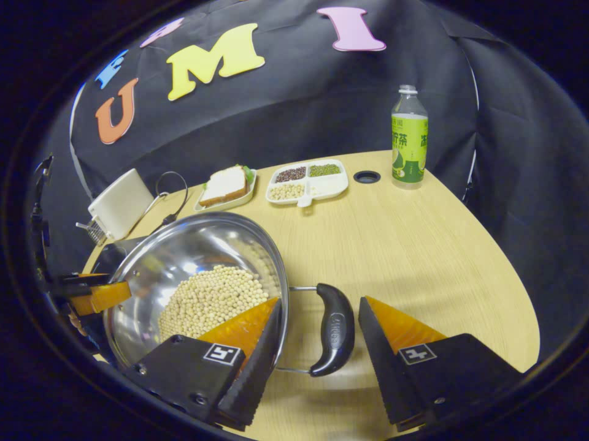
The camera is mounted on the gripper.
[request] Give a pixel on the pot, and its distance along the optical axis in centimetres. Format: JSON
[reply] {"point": [195, 251], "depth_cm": 24.7}
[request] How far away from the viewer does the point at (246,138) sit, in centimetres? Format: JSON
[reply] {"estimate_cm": 57.8}
